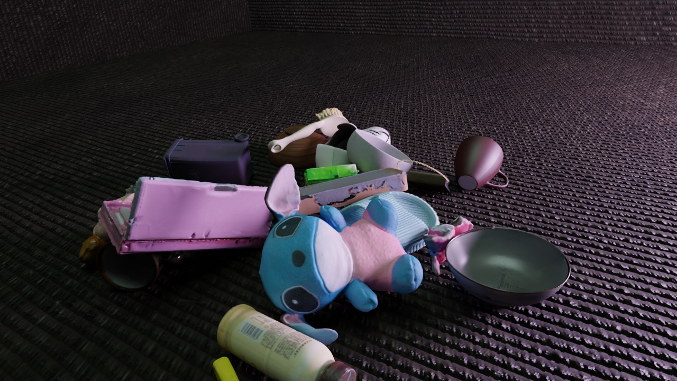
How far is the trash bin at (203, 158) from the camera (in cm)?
98.9
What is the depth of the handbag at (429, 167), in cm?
84.2
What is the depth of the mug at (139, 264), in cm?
70.1
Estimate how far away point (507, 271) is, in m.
0.60
